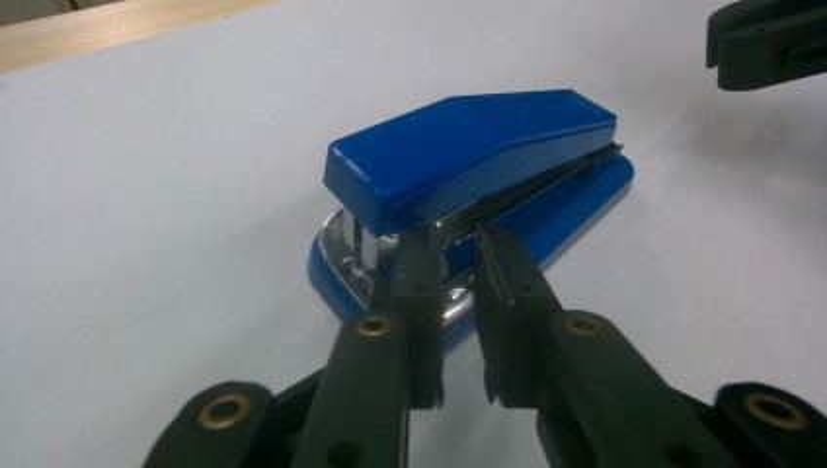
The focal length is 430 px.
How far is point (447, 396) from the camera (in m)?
0.12
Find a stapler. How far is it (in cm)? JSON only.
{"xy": [504, 160], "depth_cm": 10.8}
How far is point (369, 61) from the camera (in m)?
0.23
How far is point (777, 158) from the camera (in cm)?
20.5
